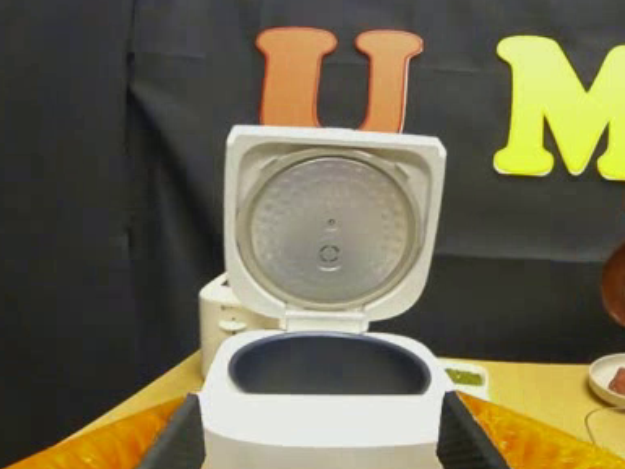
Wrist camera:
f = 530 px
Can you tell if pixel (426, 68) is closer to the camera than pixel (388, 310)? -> no
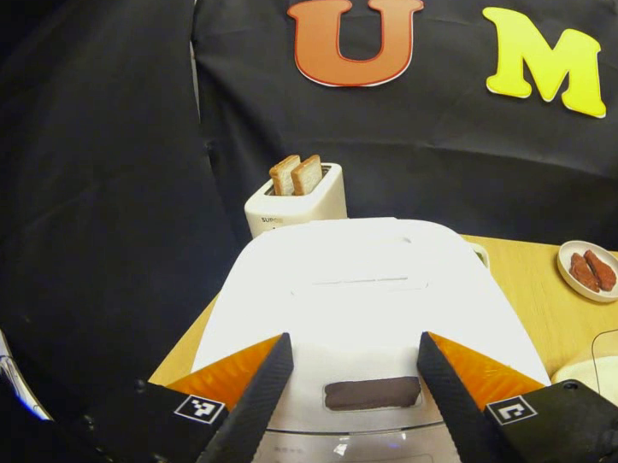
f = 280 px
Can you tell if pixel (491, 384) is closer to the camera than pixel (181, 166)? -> yes
